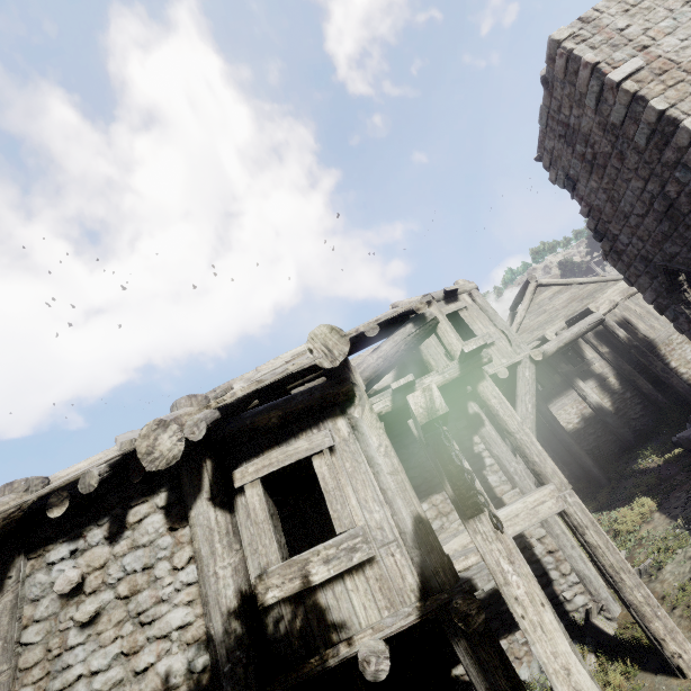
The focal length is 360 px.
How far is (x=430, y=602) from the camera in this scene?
3669 millimetres

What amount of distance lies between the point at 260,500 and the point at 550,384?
1616 cm

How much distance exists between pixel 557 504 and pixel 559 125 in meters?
10.8

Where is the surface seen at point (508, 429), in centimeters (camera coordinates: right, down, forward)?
(307, 158, 676)

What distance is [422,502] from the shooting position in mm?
8404

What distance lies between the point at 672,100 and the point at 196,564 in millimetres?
12118

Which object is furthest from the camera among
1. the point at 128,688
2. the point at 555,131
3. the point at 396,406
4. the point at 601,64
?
the point at 555,131

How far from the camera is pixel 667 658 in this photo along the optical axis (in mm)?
5072

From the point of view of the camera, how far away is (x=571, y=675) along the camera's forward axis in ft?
8.08

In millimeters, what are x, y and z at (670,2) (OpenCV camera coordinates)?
(7585, -7996, 8158)

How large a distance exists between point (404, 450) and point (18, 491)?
7.14 meters

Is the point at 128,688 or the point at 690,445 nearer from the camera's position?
the point at 128,688

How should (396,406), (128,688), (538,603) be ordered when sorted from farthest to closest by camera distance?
(396,406)
(128,688)
(538,603)

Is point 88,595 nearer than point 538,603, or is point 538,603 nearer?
point 538,603

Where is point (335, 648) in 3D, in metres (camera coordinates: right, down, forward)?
(-0.09, 3.03, 3.64)

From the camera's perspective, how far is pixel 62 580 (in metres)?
4.28

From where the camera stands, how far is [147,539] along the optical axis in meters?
4.45

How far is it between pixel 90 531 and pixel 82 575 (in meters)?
0.47

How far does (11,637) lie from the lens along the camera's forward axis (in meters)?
4.14

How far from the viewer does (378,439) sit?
456cm

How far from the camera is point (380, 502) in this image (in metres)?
4.28

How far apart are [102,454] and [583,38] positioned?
46.8 ft
